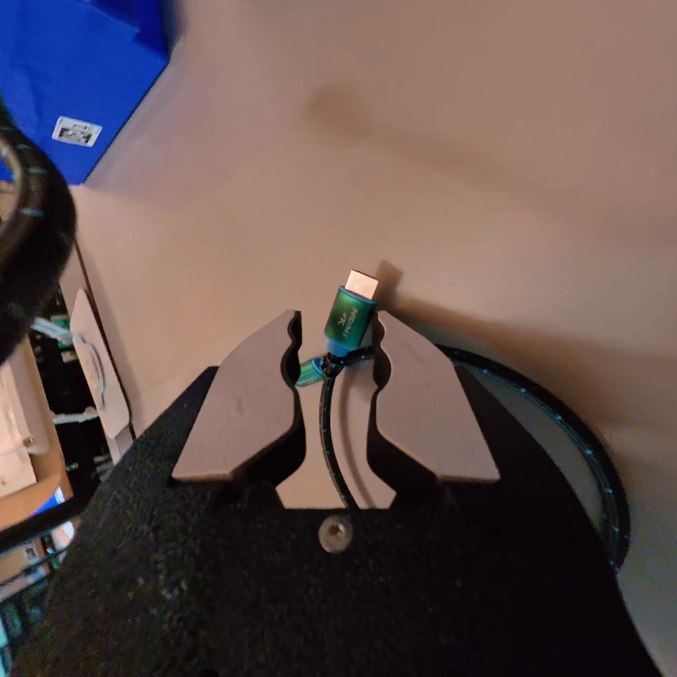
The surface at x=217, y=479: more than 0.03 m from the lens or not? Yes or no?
yes
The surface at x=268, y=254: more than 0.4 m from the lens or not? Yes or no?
no
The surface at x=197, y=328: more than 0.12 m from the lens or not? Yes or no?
yes
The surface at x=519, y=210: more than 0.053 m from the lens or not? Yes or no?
yes
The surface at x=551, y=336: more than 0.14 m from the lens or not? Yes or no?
no
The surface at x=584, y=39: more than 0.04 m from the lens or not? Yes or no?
yes
